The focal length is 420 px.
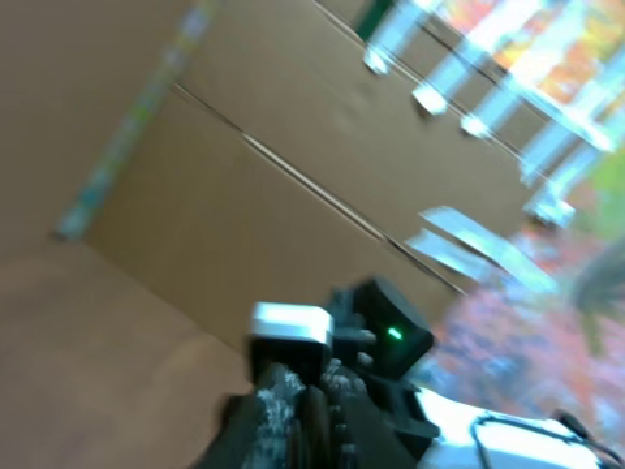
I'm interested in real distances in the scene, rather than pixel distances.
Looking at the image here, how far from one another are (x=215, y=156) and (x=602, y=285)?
2.964 feet

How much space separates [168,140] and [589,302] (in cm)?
101.1

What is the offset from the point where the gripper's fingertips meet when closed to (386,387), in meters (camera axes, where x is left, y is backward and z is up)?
(-0.058, -0.232, -0.085)

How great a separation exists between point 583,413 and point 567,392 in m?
0.069

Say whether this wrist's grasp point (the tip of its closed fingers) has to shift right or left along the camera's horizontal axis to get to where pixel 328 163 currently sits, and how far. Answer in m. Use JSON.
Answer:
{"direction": "right", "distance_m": 0.036}

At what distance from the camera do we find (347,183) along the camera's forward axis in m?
0.927

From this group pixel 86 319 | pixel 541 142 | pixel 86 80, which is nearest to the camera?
pixel 86 80

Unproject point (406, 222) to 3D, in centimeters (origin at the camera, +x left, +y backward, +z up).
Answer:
(-20.7, -93.0, 2.7)

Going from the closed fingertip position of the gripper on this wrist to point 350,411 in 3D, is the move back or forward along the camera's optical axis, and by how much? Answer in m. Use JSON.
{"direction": "back", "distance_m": 0.025}

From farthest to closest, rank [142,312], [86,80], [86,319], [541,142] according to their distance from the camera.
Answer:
1. [142,312]
2. [541,142]
3. [86,319]
4. [86,80]

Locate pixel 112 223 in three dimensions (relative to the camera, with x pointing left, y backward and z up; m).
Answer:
(0.478, -1.011, 0.027)

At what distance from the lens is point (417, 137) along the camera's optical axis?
0.891 m

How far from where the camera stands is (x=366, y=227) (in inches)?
37.11

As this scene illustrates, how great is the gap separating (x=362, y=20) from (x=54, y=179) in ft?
2.245

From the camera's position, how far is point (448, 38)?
0.847 m

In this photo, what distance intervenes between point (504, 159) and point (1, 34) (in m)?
0.870

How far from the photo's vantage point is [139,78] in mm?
850

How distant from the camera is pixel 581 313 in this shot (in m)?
0.942

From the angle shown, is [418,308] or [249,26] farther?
[418,308]

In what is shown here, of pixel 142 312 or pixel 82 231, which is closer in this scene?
pixel 142 312

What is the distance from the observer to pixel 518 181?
0.888 meters

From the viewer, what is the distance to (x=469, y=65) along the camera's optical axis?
2.798 ft

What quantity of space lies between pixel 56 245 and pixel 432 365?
912 millimetres

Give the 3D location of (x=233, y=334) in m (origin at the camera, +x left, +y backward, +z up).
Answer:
(0.191, -1.027, -0.241)

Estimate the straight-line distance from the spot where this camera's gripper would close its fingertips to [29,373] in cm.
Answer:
72.0

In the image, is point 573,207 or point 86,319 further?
point 573,207

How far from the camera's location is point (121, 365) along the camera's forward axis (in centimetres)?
77.2
